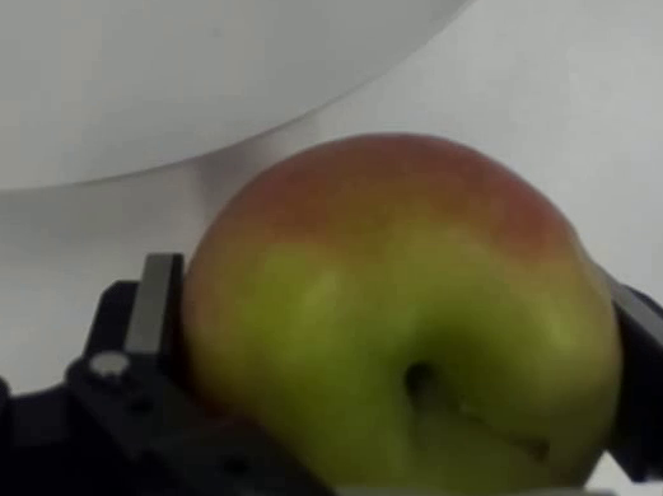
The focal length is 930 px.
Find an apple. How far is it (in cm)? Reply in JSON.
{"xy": [398, 317], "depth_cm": 12.4}
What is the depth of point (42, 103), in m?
0.181
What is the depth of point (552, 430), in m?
0.123
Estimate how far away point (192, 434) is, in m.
0.103
